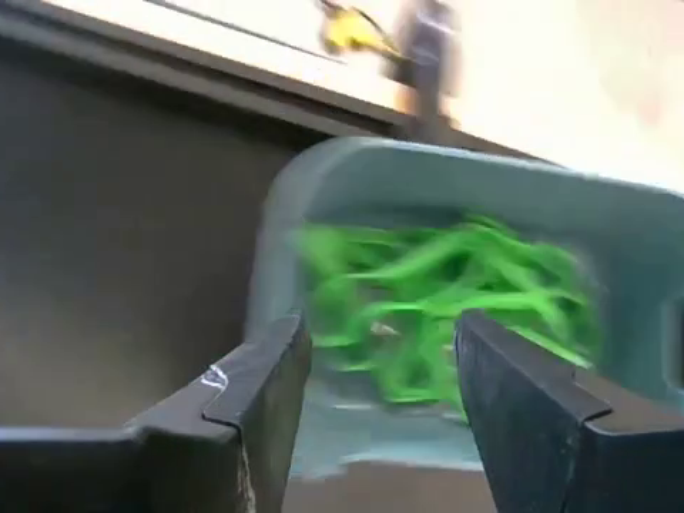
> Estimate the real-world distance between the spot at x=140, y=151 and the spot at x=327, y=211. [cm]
About 9.6 centimeters apart.
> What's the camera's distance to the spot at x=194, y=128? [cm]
The camera is 20.9 centimeters from the spot at x=194, y=128.
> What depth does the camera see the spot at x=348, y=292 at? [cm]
That's 18.0 centimeters.
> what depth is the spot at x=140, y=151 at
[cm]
Estimated at 20.6 centimeters.
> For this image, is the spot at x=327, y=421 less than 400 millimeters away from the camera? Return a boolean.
true
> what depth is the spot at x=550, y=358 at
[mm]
Somewhere near 79 millimeters.
